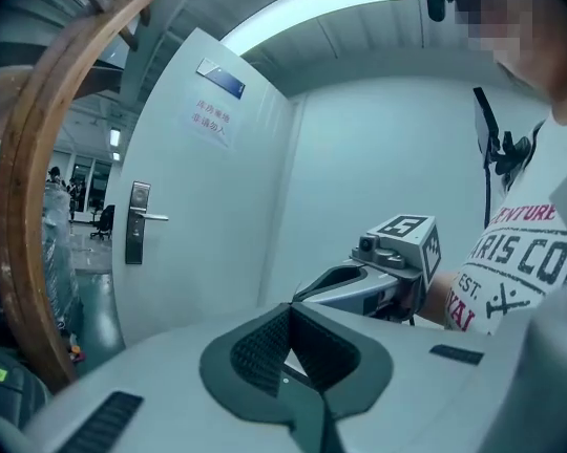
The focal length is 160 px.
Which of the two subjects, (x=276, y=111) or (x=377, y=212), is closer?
(x=377, y=212)

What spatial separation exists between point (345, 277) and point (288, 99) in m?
1.434

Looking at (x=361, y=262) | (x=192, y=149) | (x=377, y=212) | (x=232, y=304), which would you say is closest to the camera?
(x=361, y=262)

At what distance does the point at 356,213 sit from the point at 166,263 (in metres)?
0.994

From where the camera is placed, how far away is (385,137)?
732mm

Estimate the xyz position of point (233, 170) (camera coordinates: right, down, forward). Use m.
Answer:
(-0.272, -0.306, 0.820)

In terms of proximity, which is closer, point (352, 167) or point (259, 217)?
point (352, 167)

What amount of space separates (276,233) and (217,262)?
0.432 metres

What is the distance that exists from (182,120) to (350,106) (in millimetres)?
974

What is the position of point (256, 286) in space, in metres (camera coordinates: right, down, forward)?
(-0.197, 0.440, 1.107)

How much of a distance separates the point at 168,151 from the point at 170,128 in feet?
0.339

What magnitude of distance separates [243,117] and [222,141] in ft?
0.654

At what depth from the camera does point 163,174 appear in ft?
1.871

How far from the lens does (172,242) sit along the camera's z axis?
65.0 cm

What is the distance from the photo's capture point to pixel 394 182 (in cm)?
71.4

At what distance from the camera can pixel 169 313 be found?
65.9cm

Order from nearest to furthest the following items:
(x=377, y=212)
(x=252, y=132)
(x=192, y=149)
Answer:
(x=192, y=149)
(x=377, y=212)
(x=252, y=132)

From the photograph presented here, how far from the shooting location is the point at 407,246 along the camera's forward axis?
14.6 centimetres

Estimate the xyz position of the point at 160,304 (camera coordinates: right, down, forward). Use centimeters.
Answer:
(-60.7, 38.0, 62.2)

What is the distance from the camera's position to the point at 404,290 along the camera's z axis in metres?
0.140

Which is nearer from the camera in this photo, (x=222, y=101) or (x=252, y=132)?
(x=222, y=101)

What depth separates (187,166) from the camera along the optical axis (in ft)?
2.100

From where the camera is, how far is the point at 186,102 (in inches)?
21.70
